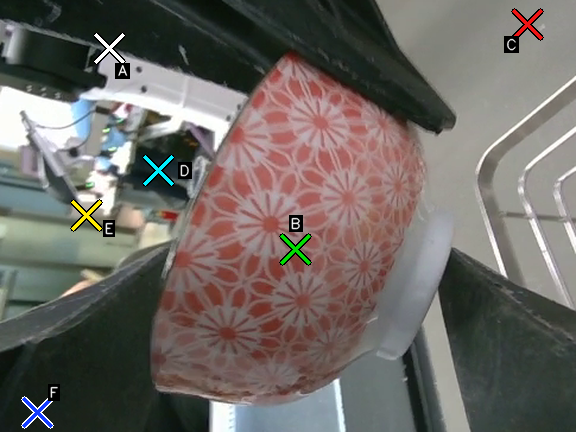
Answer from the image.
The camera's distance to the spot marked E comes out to 188.6 in.
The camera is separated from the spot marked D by 135.4 in.
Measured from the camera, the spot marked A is 4.4 in away.
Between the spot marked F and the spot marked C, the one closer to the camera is the spot marked F.
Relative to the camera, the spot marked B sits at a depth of 3.9 in.
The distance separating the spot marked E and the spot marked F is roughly 201.2 in.
